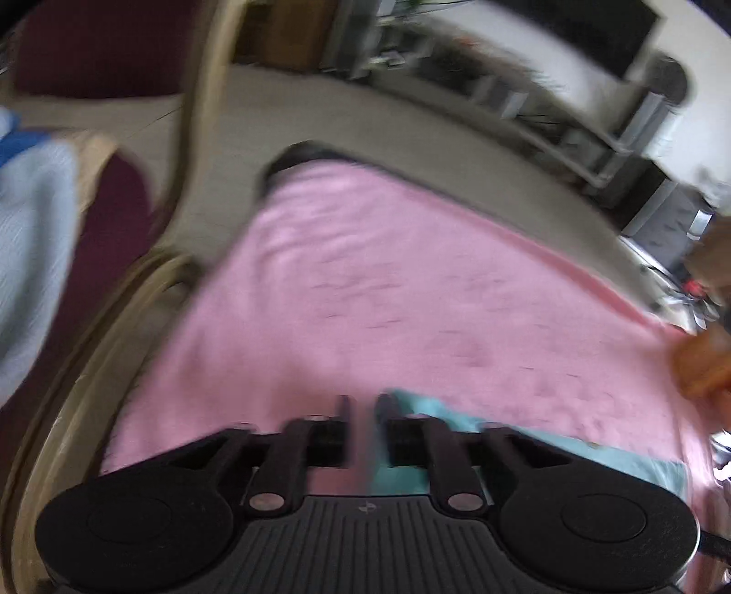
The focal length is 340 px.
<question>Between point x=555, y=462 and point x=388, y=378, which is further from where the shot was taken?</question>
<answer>point x=388, y=378</answer>
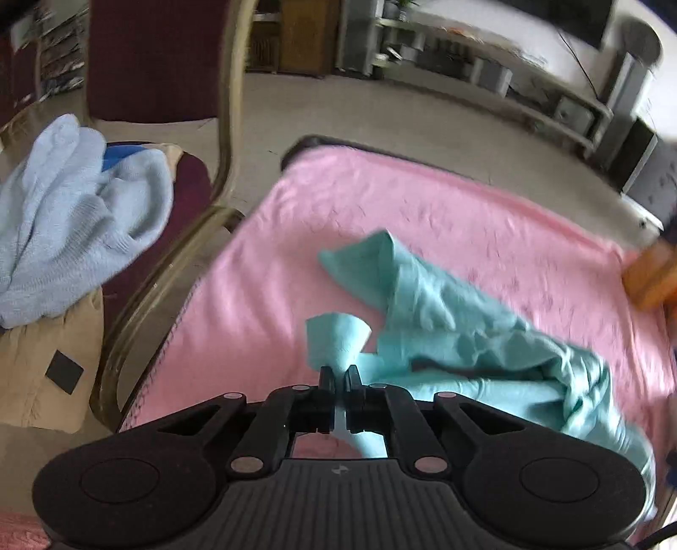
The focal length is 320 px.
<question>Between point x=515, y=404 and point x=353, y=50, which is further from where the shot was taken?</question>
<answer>point x=353, y=50</answer>
